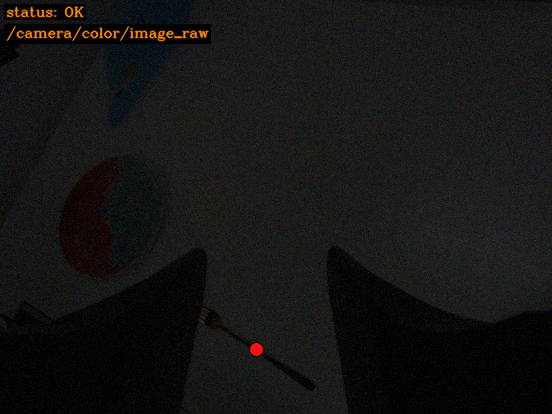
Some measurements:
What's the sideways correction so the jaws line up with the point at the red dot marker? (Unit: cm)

left by 2.3

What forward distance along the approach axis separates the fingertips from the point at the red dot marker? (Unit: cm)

6.8

